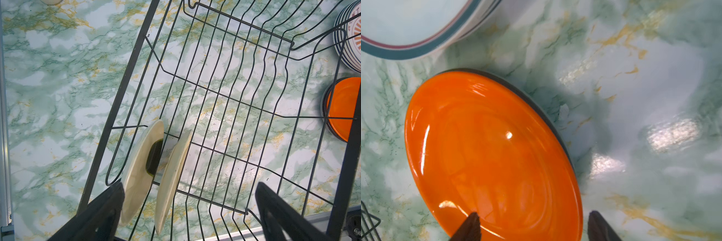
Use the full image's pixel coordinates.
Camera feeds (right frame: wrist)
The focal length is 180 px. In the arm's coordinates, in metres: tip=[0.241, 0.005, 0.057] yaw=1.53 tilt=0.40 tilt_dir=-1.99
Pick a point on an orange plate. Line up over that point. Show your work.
Orange plate: pixel (491, 173)
Spot straight below the gripper: (545, 188)
Error right in the picture ≈ -0.048 m
Error up in the picture ≈ -0.008 m (measured in the arm's xy plane; from this camera angle, the point appears above the landing spot)
Picture right, in the arm's axes = (cos(yaw), sin(yaw)) = (cos(1.53), sin(1.53)) = (0.041, 0.999)
Picture up, in the arm's axes = (-sin(yaw), cos(yaw)) = (-0.999, 0.041)
Move = error right × picture right + error up × picture up = -0.048 × (0.041, 0.999) + (-0.008) × (-0.999, 0.041) = (0.006, -0.048) m
Goal = tip + move = (0.241, 0.005) + (0.006, -0.048) = (0.247, -0.043) m
Distance to move = √(0.006² + (-0.048)²) = 0.048 m
Lined up to begin with (within 0.02 m)? 0.048 ≥ 0.02, so no
